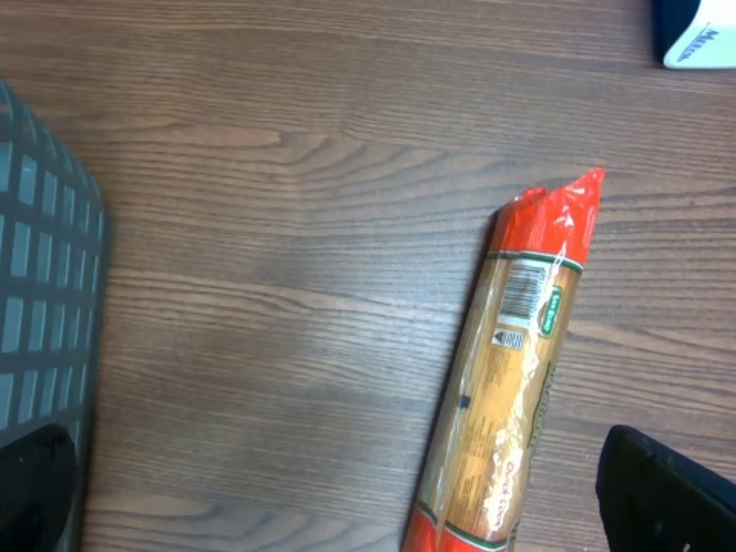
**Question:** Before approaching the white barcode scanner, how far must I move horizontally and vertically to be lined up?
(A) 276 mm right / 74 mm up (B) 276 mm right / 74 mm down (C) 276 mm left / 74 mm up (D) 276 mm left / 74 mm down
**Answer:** (A) 276 mm right / 74 mm up

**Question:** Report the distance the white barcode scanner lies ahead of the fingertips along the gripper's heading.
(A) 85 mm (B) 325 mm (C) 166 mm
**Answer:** (B) 325 mm

